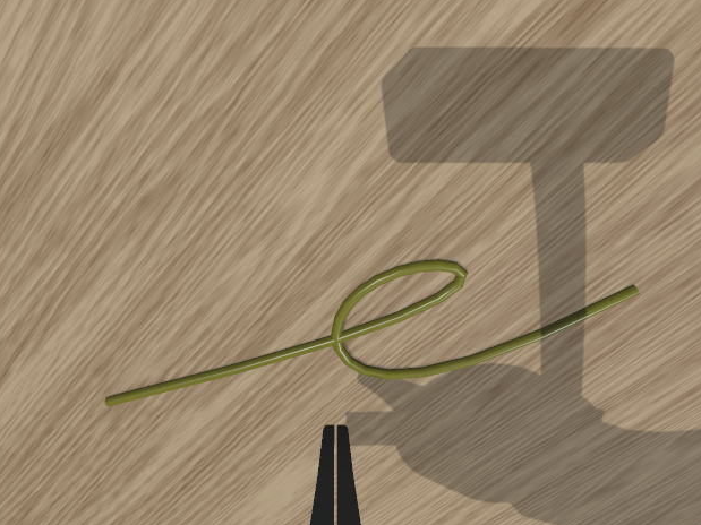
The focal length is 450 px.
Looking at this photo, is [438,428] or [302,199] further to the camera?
[438,428]

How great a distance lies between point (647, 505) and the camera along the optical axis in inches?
8.63

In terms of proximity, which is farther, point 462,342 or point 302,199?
point 462,342

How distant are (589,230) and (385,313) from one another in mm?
74

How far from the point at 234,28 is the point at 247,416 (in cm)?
14.0

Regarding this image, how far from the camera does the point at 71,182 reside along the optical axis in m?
0.14

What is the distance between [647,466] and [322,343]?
0.16 meters

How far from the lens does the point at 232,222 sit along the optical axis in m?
0.14

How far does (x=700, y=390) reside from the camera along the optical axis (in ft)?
0.61

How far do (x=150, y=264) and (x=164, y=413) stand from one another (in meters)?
0.07

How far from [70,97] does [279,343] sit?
0.329ft

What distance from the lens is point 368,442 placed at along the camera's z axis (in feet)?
0.63

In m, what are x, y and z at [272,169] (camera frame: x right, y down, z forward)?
(-0.024, -0.028, 0.138)

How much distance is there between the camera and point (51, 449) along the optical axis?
18.8cm

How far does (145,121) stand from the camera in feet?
0.43

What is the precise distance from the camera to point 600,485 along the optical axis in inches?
8.32

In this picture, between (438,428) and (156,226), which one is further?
(438,428)

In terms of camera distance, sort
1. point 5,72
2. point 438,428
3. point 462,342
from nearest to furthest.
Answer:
point 5,72 < point 462,342 < point 438,428

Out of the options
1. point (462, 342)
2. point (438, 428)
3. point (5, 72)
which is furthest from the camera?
point (438, 428)

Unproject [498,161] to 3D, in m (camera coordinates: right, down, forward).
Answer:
(0.045, -0.031, 0.139)

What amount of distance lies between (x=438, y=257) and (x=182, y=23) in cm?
10.2

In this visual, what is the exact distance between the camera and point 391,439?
19.3 cm

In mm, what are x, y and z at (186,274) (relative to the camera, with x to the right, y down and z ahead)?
(-55, 4, 153)
